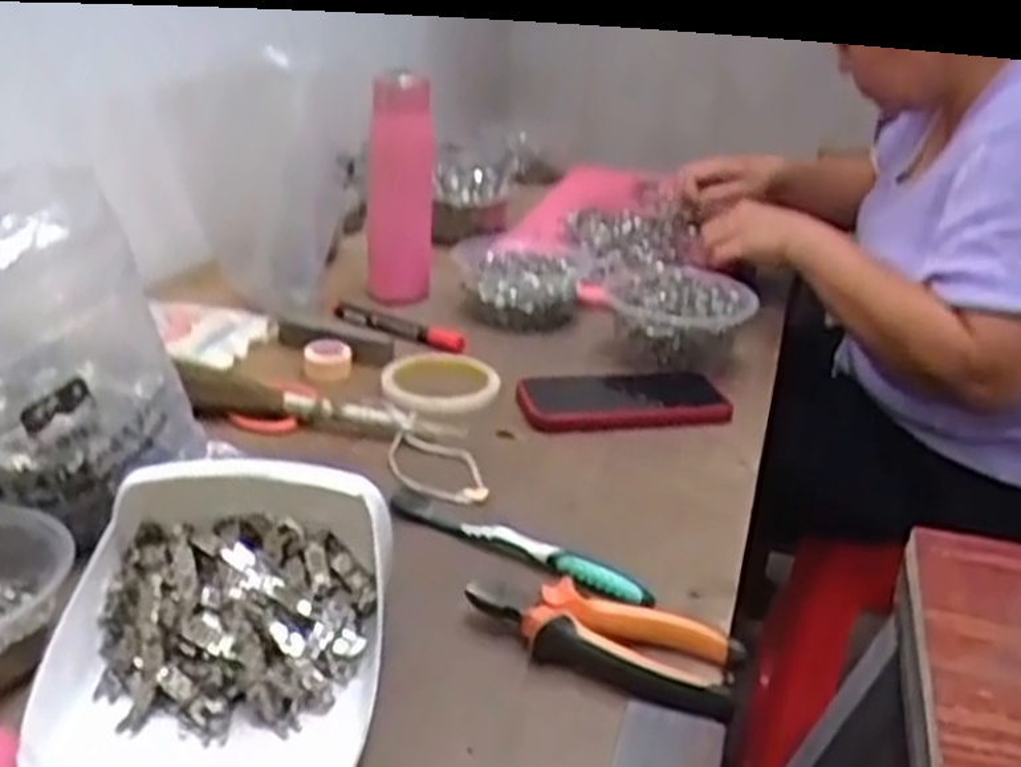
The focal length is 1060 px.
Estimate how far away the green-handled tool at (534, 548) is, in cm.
65.4
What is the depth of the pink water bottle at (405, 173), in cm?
102.9
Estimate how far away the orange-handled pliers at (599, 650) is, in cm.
56.9
